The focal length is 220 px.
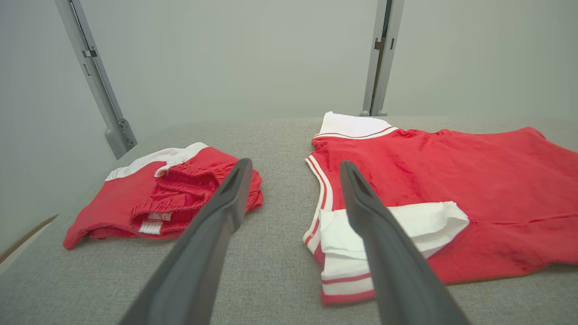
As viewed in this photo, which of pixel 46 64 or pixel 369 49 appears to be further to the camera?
pixel 369 49

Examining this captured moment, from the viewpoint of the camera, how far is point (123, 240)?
23.2cm

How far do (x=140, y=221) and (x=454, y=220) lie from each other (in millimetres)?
291

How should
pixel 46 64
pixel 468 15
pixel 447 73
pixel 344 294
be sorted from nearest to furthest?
1. pixel 344 294
2. pixel 46 64
3. pixel 468 15
4. pixel 447 73

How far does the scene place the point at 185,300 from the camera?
5.3 centimetres

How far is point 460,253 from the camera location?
7.81 inches

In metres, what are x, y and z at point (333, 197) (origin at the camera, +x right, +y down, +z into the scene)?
(0.054, 0.050, 0.264)

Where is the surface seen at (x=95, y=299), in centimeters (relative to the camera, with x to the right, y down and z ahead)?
(-17.3, 12.9, 18.6)

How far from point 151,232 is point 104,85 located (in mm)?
880

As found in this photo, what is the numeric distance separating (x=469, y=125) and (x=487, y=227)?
325 millimetres

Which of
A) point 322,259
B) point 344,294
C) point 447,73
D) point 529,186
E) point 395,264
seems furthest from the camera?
point 447,73

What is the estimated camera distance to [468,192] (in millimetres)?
265

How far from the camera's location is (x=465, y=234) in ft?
0.678

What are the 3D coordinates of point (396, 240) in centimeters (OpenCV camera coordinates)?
(3.3, 2.6, 6.6)

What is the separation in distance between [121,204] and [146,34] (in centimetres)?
73.3

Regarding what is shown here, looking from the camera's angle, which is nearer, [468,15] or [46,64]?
[46,64]

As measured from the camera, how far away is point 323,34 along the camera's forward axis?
2.406 feet

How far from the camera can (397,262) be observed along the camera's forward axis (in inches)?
2.39

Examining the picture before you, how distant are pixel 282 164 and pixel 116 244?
0.217 m

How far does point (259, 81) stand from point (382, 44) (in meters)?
0.450

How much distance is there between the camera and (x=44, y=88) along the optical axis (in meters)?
0.544

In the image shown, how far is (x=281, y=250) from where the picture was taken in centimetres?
21.8

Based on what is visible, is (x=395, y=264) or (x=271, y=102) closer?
(x=395, y=264)
